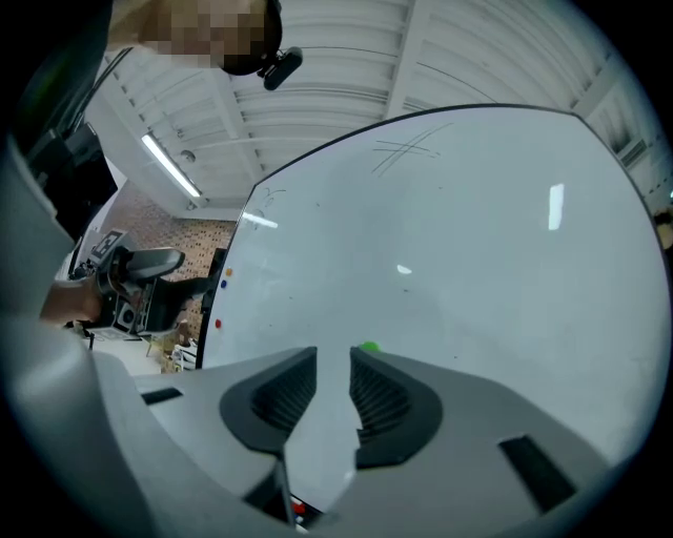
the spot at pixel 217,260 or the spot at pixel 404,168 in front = spot at pixel 404,168
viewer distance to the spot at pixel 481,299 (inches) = 5.6
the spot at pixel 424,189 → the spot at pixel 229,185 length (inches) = 113.3
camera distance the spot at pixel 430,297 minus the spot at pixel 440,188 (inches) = -1.4
